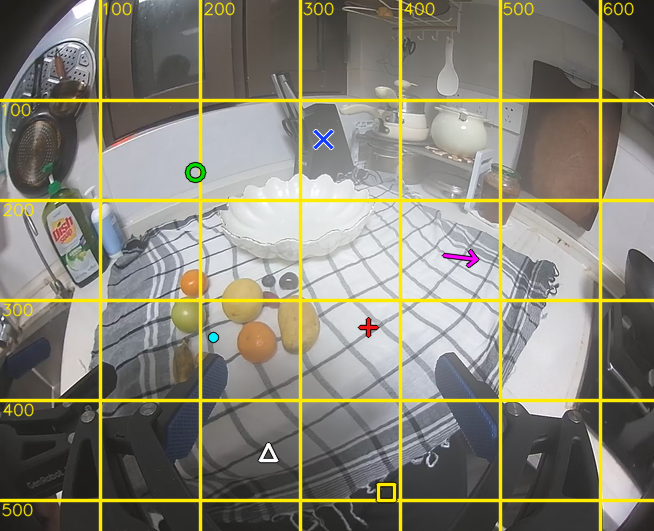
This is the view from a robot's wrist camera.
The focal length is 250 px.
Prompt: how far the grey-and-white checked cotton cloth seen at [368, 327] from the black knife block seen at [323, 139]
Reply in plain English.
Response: I get 49.8 centimetres.

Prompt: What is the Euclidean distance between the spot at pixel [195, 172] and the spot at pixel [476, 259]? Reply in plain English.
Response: Looks like 67.7 centimetres.

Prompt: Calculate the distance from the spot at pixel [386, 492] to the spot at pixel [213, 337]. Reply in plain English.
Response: About 32.2 centimetres.

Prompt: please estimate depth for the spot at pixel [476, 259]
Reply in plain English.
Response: Depth: 42.4 centimetres.

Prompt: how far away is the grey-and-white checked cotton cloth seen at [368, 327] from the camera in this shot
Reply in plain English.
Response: The grey-and-white checked cotton cloth seen at [368, 327] sits about 32.0 centimetres away.

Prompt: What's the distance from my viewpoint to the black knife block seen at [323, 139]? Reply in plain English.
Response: That's 57.5 centimetres.

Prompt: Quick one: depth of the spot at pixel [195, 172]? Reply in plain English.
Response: That's 53.9 centimetres.

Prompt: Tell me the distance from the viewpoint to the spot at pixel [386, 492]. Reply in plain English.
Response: 25.1 centimetres.

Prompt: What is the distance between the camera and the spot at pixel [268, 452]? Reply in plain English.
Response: Looks like 20.6 centimetres.

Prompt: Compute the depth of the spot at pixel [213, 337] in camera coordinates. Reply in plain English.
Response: Maybe 30.4 centimetres.

